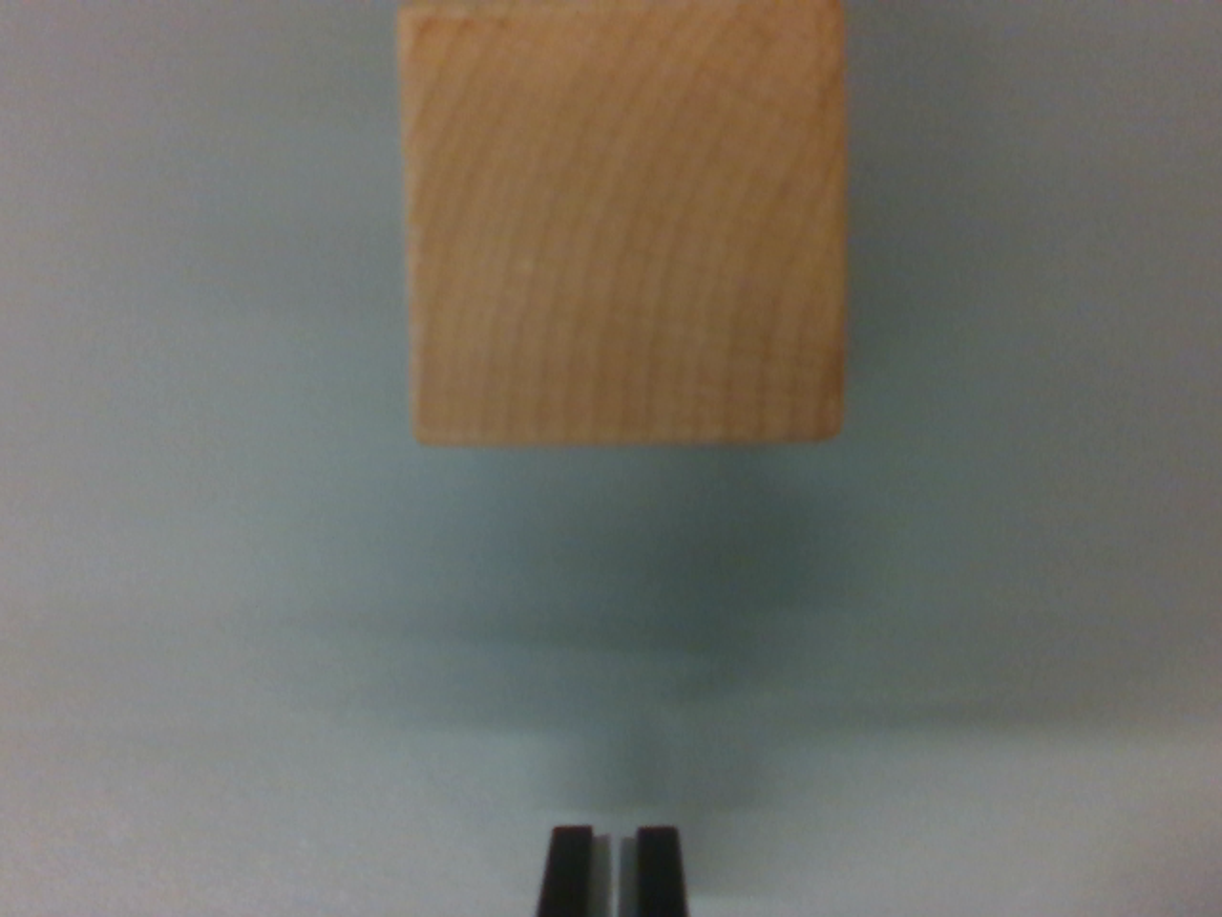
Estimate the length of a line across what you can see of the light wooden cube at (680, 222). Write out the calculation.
True span ≈ 4.3 cm
Endpoints: (409, 222), (844, 222)
Span in the image = 844 − 409 = 435 px
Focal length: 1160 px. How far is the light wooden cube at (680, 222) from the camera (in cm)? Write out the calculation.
Depth = focal length × true span / span in the image = 1160 × 4.3 / 435 = 11.5 cm
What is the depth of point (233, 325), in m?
0.158
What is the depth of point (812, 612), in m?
0.161
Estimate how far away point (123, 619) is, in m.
0.160
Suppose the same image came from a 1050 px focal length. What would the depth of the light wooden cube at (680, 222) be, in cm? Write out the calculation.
Depth = focal length × true span / span in the image = 1050 × 4.3 / 435 = 10.4 cm
